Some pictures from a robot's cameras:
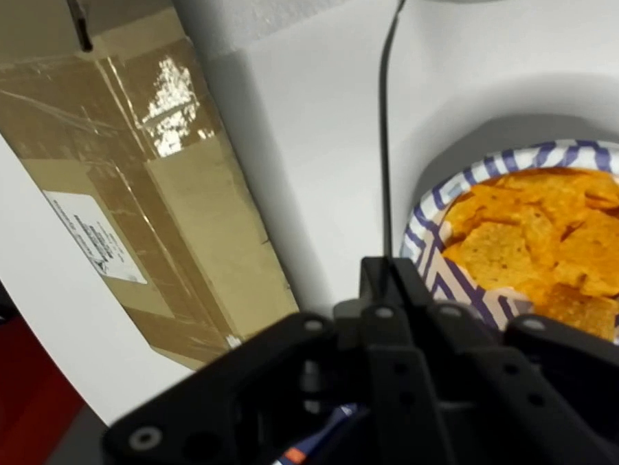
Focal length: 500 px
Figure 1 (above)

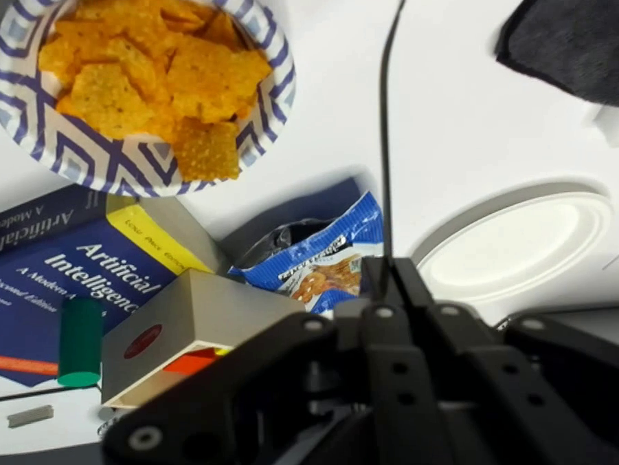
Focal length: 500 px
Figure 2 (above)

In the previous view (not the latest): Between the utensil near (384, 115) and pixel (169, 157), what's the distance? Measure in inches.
That's roughly 4.5 inches.
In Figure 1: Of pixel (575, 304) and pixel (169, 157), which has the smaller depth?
Should be pixel (169, 157).
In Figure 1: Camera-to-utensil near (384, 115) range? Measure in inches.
Around 10.6 inches.
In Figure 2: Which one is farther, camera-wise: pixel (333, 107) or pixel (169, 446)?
Pixel (333, 107) is more distant.
